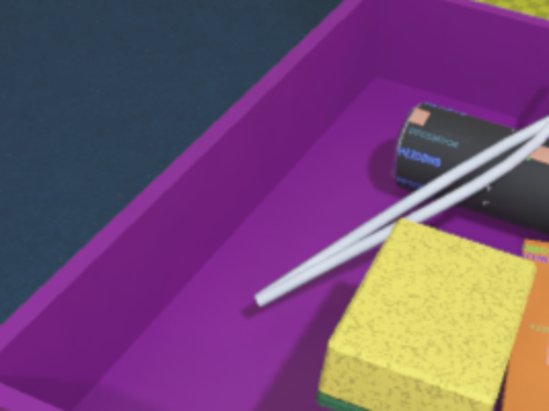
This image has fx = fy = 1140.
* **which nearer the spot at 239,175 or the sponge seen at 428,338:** the sponge seen at 428,338
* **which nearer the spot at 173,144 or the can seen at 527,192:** the can seen at 527,192
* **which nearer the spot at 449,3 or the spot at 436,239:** the spot at 436,239
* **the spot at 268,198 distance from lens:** 26.8 inches
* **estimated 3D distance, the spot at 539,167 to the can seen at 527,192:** 0.6 inches
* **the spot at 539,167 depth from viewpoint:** 24.3 inches
